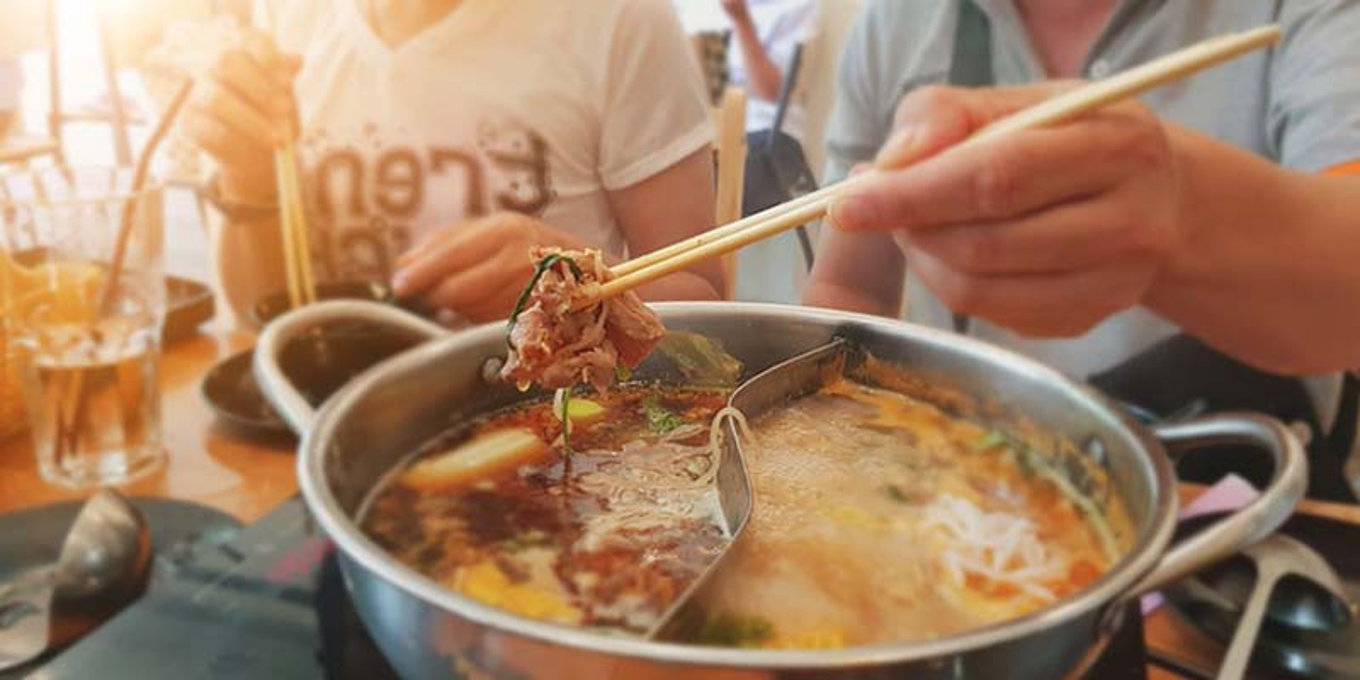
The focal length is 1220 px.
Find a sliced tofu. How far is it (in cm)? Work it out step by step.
Position in the image: (476, 459)
Endpoints: (403, 481), (543, 441)
Size in the image = √((543 - 403)² + (481 - 441)²) = 146 px
True size ≈ 5.9 cm
Distance = focal length × true size / size in the image = 1220 × 5.9 / 146 = 49.3 cm
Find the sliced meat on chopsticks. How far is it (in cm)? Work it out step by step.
Position in the image: (575, 325)
Endpoints: (510, 327), (660, 322)
Size in the image = √((660 - 510)² + (327 - 322)²) = 150 px
True size ≈ 5.2 cm
Distance = focal length × true size / size in the image = 1220 × 5.2 / 150 = 42.3 cm
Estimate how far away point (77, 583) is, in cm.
48.5
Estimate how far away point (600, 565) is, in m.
0.417
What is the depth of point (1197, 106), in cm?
71.3
